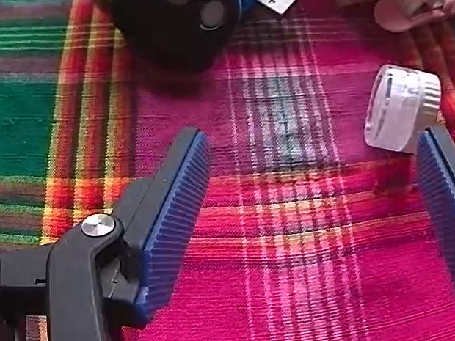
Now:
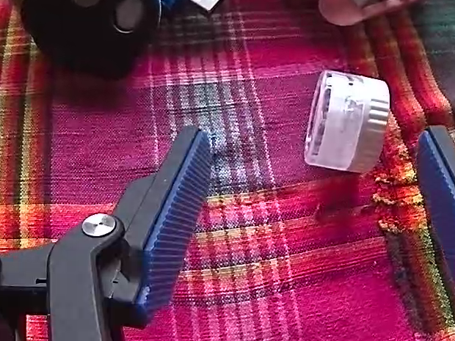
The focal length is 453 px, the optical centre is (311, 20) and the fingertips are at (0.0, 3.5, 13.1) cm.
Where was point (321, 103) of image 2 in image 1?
[382, 91]
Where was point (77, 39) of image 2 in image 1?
[165, 34]
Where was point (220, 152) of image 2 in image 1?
[291, 133]
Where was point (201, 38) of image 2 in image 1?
[272, 39]
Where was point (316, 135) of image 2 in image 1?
[378, 119]
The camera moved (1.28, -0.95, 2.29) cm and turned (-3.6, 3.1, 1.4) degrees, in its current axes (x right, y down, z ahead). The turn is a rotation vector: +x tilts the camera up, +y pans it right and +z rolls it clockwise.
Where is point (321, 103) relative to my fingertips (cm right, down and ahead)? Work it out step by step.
In image 1: (382, 91)
Lens distortion: small
With the camera's turn undone = (382, 91) rotated by (3.6, -3.1, -1.4) degrees = (358, 60)
Disparity in y = 60 - 103 = -43 px
Pixels from centre = 60 - 20 = 40 px
Depth = (focal length * move down - pixels from centre * move ahead) / disparity = (453 * (-0.95) - 40 * 2.29) / (-43) = (-430.35 - 91.6) / (-43) = -521.95 / (-43) = 12.1 cm
Right of the camera = (x - centre x) * depth / focal length = (321 - 311) * 12.1 / 453 = 0.3 cm
Down from the camera = (y - centre y) * depth / focal length = (103 - 20) * 12.1 / 453 = 2.2 cm
From the fingertips = (right, down, depth) - fingertips = (0.3, 2.2, 12.1) - (0.0, 3.5, 13.1) = (0.3, -1.3, -1.0) cm
Is that point where the fingertips would close? maybe
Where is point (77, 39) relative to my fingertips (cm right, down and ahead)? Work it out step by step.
In image 1: (165, 34)
Lens distortion: too large to triangulate
Estimated depth ≈ 12.6 cm
Right of the camera ≈ -7.2 cm
Down from the camera ≈ 0.6 cm
From the fingertips = (right, down, depth) - fingertips = (-7.2, 0.6, 12.6) - (0.0, 3.5, 13.1) = (-7.2, -2.9, -0.5) cm
Is that point where the fingertips would close? no
